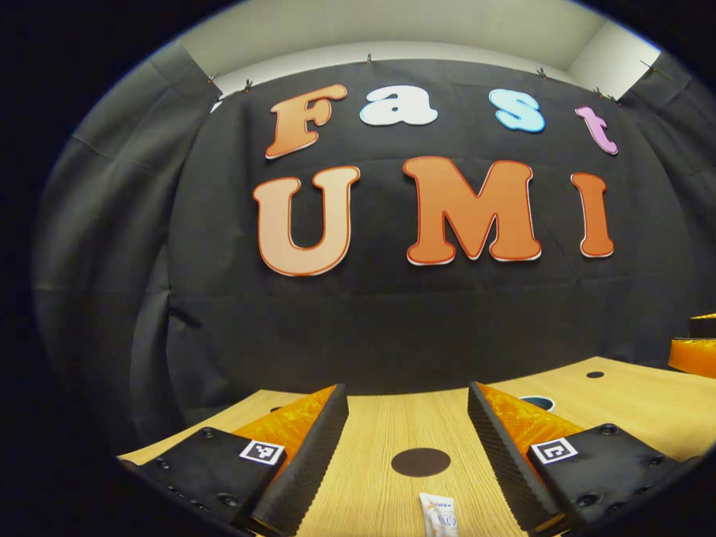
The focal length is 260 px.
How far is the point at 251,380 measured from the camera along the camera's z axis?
66.5 cm

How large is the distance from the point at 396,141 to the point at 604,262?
68.7 centimetres

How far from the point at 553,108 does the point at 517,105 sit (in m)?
0.14

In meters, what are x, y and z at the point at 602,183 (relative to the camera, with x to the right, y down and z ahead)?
(0.684, -0.304, 0.431)

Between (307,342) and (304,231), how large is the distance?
1.062ft

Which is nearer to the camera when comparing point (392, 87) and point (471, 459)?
point (471, 459)

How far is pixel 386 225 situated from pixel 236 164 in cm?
52.0

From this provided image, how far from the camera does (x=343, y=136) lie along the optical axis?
60.1 cm

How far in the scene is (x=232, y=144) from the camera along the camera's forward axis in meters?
0.66

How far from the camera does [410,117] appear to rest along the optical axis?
57.0cm

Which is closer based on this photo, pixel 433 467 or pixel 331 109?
pixel 433 467

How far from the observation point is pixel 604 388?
0.28m

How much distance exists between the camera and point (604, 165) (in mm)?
435

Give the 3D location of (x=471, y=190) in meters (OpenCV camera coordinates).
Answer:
(0.267, -0.220, 0.546)

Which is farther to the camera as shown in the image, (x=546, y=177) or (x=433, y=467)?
(x=546, y=177)

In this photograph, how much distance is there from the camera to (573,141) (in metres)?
0.46

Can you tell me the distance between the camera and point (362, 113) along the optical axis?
1.934ft
